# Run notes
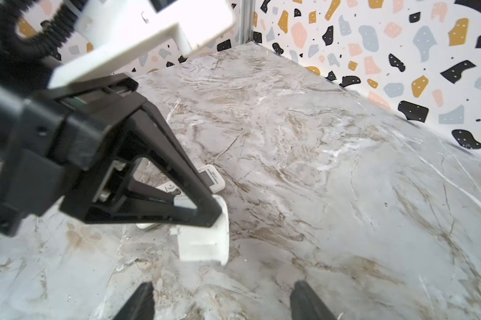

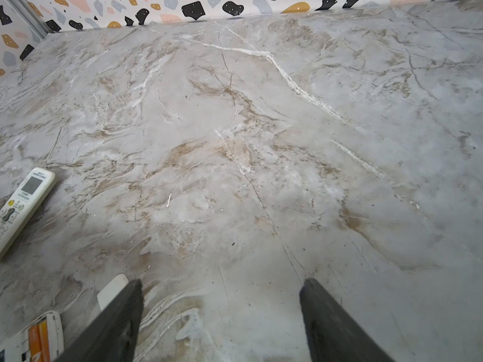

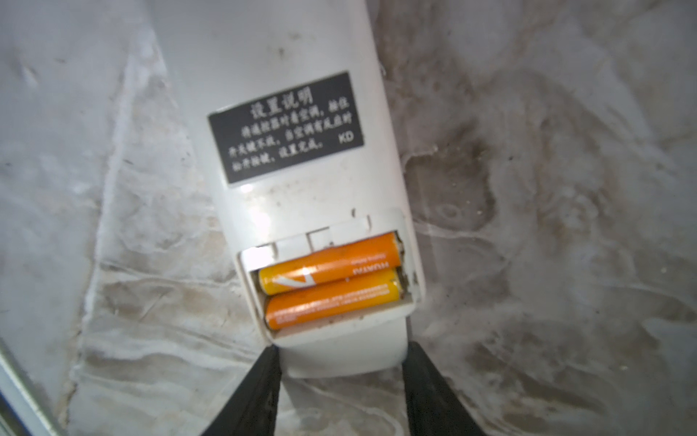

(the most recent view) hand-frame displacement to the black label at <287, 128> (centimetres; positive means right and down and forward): -1.3, -7.8, 0.4
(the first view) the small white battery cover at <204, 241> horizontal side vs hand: left
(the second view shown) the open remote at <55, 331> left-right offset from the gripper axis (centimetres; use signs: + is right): -17.4
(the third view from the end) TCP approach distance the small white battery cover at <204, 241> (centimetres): 6.0
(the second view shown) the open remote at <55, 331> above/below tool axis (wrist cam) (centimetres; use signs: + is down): 16.4
